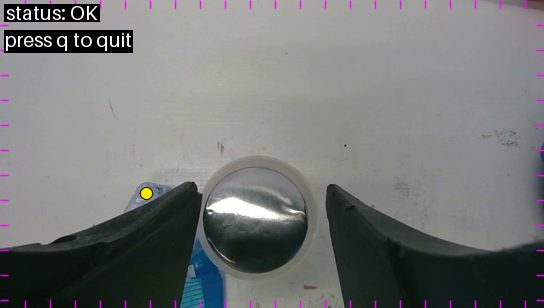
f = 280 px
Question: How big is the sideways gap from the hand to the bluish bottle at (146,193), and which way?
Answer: 0.098 meters left or so.

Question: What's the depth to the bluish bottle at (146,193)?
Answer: It's roughly 0.228 meters from the lens.

